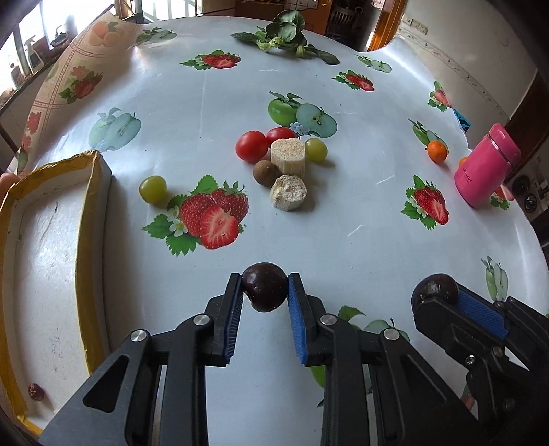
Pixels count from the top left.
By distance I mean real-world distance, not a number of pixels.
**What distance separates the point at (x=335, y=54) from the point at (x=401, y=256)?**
About 17.5 inches, straight-line.

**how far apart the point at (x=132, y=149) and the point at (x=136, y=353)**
roughly 9.0 inches

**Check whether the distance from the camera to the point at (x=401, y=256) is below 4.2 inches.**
no

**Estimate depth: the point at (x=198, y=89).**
Roughly 9.2 inches.

